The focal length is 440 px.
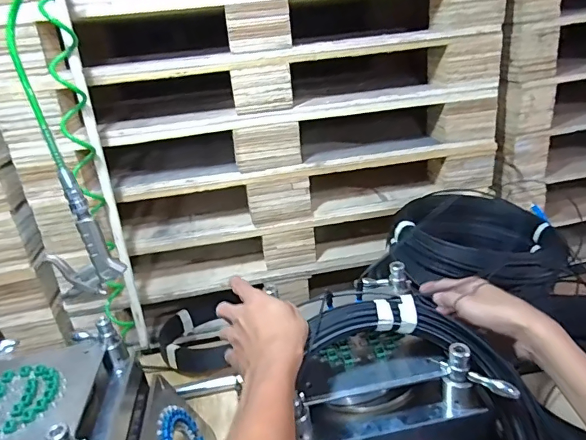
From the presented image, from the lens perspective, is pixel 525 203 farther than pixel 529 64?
Yes

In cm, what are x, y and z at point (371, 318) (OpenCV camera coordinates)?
(8.2, 10.2, 46.1)

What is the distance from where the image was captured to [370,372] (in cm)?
47.5

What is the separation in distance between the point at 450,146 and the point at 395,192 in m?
0.17

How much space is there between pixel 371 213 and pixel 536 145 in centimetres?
43.9

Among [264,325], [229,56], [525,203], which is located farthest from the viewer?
[525,203]

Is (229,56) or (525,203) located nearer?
(229,56)

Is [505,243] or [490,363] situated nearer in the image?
[490,363]

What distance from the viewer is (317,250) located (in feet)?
3.57

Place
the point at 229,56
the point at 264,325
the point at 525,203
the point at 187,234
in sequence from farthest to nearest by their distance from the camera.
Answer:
1. the point at 525,203
2. the point at 187,234
3. the point at 229,56
4. the point at 264,325

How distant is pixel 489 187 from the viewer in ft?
3.55

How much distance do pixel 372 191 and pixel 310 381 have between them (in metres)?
0.71

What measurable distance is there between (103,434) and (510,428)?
430mm

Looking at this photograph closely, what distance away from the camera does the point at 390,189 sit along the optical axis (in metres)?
1.10

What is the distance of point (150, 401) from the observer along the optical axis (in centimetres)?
62.7

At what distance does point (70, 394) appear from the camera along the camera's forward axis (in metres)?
0.50

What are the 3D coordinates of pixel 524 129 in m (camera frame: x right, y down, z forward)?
(0.536, -0.208, 1.016)

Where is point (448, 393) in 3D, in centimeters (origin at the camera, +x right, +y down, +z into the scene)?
(16.1, 18.0, 45.8)

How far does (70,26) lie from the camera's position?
2.501 ft

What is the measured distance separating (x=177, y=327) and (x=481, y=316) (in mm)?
770

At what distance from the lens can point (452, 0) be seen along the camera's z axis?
0.89 metres

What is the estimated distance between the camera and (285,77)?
88.7cm

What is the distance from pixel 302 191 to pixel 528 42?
57.3cm
